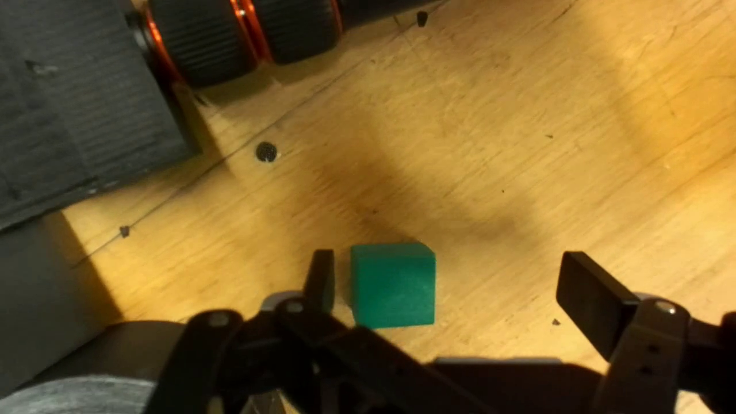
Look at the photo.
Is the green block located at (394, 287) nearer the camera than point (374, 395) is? no
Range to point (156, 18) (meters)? 0.129m
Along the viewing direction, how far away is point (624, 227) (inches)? 8.4in
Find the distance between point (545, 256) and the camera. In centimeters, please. 21.1cm
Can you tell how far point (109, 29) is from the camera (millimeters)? 131mm
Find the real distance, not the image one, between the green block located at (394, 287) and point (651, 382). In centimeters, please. 10.5cm
